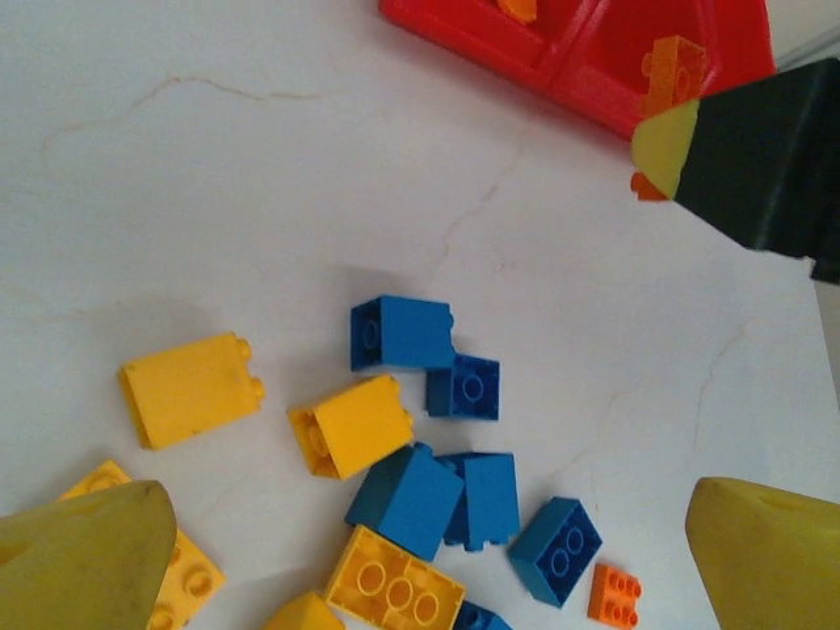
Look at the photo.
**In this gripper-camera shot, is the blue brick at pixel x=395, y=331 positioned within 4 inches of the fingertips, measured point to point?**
No

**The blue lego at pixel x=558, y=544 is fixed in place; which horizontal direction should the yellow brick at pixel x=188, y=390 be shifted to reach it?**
right

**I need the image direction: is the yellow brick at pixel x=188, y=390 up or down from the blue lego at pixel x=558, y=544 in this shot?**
up

